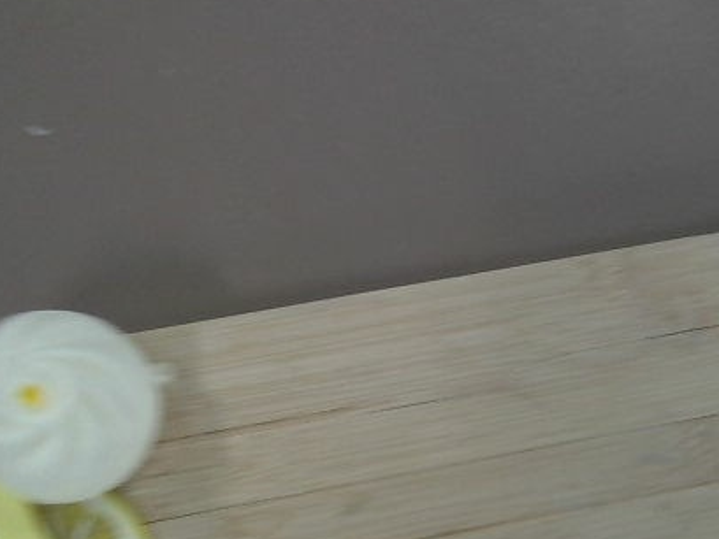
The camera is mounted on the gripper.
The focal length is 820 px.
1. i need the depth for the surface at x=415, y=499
0.270 m.
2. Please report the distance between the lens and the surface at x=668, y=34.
0.326 m.
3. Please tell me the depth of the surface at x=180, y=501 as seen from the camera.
0.267 m.
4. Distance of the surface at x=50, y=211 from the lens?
0.301 m.
